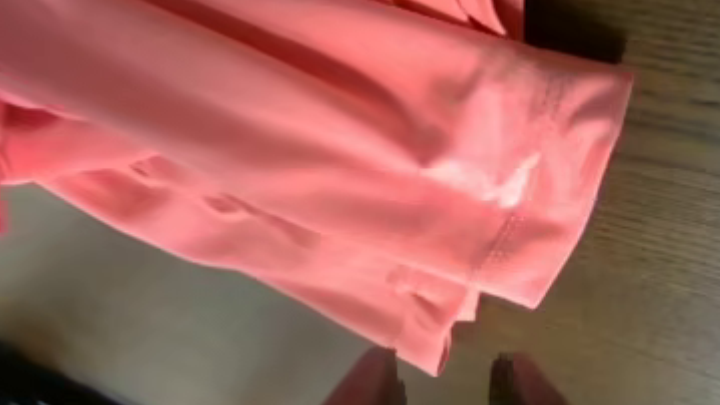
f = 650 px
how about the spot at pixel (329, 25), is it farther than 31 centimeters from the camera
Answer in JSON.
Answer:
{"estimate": false}
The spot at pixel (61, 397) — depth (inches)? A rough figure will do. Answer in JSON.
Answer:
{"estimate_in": 21}
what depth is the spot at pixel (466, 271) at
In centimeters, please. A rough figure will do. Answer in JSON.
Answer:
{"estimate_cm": 18}
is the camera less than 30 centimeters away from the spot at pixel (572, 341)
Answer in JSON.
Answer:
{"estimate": true}
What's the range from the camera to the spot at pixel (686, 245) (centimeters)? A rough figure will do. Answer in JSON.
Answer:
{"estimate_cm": 17}
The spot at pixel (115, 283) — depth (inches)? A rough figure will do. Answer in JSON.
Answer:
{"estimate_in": 15}
